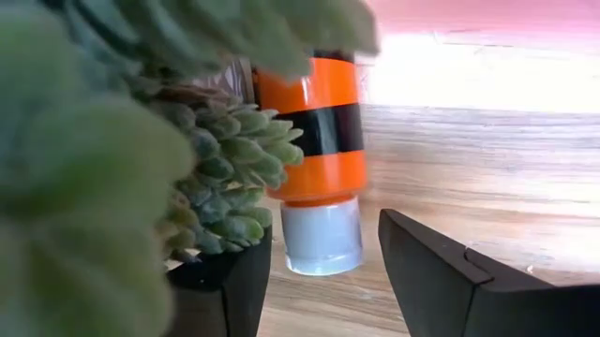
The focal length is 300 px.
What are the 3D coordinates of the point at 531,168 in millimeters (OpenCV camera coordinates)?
(79, -1, 103)

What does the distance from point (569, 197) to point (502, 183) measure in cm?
2.1

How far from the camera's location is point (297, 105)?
9.5 centimetres

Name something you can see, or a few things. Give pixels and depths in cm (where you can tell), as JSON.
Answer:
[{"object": "green fuzzy tuft", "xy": [141, 139]}, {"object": "orange-and-black bottle", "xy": [314, 164], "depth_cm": 9.7}]

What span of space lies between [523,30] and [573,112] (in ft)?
0.104

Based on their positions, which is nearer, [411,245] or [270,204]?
[411,245]

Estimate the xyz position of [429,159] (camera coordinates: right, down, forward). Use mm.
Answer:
(47, -4, 112)

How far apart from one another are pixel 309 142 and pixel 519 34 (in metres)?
0.080

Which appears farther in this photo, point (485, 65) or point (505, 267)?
point (485, 65)

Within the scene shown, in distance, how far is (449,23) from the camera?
10.6 cm

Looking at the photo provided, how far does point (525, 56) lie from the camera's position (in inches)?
3.97

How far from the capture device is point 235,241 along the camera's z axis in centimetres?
7.5

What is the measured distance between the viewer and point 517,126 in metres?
0.103

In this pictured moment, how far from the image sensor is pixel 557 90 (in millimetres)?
99

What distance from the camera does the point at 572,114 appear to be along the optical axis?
0.324 feet

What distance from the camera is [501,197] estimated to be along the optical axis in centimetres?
10.7

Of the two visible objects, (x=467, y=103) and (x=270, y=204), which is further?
(x=270, y=204)

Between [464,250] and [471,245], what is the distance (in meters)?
0.045
